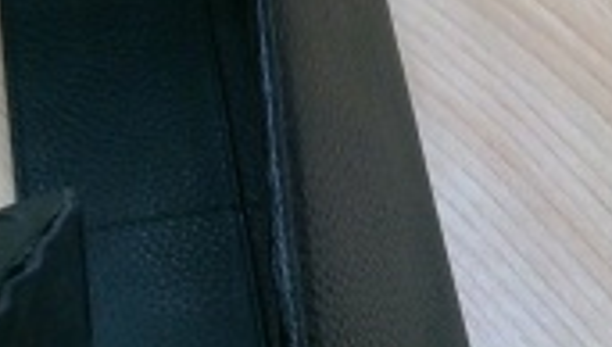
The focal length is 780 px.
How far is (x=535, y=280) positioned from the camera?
0.198 meters

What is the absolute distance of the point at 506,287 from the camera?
0.197 m

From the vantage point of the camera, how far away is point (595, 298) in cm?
19.8

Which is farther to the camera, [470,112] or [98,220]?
[470,112]

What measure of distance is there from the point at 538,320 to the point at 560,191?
35mm

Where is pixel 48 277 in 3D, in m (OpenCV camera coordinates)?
(-0.028, 0.011, 0.084)

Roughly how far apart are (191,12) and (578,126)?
0.109 m

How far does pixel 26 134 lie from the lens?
0.642ft

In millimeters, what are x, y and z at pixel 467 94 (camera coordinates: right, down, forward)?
(44, -22, 214)

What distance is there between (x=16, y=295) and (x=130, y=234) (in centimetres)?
11.3

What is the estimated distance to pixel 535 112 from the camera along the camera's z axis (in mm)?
214

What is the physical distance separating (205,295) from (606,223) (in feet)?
0.347

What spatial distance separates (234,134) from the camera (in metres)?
0.198

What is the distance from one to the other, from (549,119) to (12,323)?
6.70 inches

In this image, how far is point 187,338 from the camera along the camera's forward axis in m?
0.181

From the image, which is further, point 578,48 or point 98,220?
point 578,48

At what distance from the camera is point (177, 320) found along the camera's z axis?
0.597ft

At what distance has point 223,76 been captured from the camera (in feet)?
0.665

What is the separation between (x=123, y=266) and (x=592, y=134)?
0.423 feet

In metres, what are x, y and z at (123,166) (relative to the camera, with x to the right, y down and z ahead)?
(-0.045, -0.002, 0.193)
